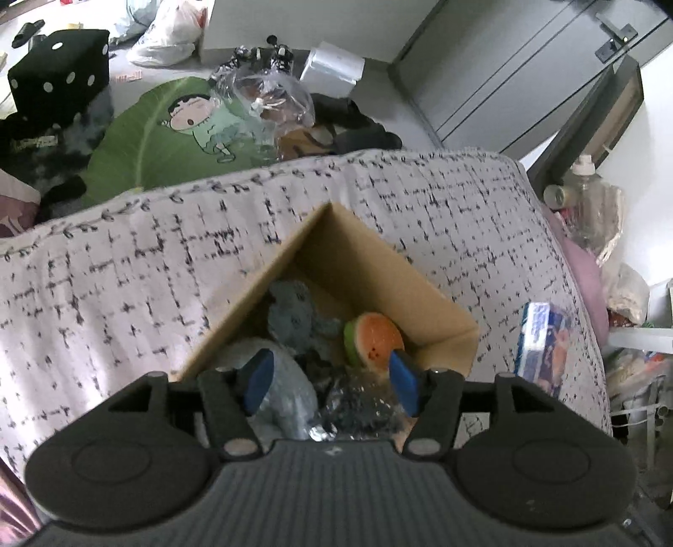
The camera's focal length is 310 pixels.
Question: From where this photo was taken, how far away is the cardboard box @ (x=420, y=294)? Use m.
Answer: Looks like 0.222 meters.

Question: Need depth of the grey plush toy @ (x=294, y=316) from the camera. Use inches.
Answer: I'd say 8.9 inches.

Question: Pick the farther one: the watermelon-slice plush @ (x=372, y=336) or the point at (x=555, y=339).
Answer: The watermelon-slice plush @ (x=372, y=336) is deeper.

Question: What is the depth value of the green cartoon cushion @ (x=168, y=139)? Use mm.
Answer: Its depth is about 730 millimeters.

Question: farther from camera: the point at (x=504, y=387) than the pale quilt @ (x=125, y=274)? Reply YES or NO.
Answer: NO

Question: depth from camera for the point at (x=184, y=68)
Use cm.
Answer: 82.8 centimeters or so.

